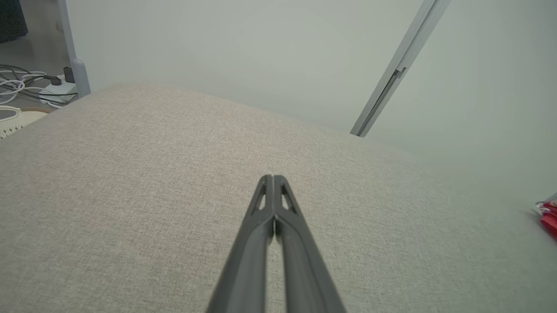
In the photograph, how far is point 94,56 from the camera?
0.66 m

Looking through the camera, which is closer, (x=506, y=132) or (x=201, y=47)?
(x=201, y=47)

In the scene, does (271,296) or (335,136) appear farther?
(335,136)

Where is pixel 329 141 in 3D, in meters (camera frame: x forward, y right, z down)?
(0.406, 0.097, -0.044)

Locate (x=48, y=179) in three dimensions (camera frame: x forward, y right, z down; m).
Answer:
(0.196, -0.225, 0.015)

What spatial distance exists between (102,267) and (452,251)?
370 millimetres

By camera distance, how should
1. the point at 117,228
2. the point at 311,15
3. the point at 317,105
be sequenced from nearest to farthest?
the point at 117,228 → the point at 311,15 → the point at 317,105

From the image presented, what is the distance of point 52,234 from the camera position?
16.2 centimetres

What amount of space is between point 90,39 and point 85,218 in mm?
757

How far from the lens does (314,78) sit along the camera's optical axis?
2.238 ft

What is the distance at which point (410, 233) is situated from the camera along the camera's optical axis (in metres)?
0.26

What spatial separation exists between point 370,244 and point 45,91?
4.207 feet

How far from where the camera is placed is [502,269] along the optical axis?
0.859 ft

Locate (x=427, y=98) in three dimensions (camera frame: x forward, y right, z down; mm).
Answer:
(707, 504, -222)

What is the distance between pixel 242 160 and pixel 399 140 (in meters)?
0.73

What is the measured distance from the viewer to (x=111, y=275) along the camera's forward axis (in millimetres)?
153

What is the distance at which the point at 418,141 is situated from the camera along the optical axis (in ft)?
2.63

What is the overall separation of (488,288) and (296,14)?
690mm

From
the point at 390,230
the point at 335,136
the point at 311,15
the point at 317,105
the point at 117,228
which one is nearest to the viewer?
the point at 117,228

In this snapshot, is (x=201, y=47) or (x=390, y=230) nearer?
(x=390, y=230)

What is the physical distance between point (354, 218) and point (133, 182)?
0.25 meters

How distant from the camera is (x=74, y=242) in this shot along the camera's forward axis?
0.16 metres

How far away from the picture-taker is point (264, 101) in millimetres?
735
